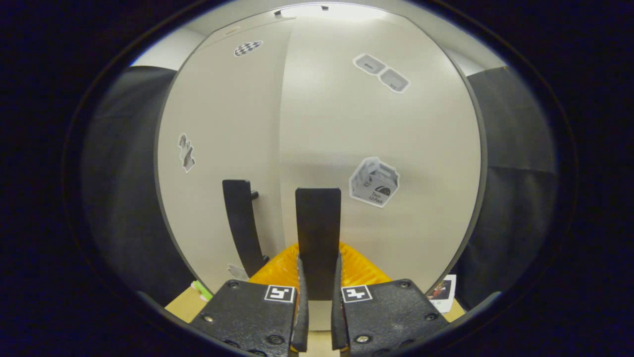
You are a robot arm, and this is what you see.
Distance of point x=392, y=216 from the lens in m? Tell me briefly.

Around 0.153 meters.

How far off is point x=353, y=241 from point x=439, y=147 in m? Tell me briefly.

Straight line: 0.156 meters.

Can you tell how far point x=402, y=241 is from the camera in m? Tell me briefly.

Maybe 0.159 meters.

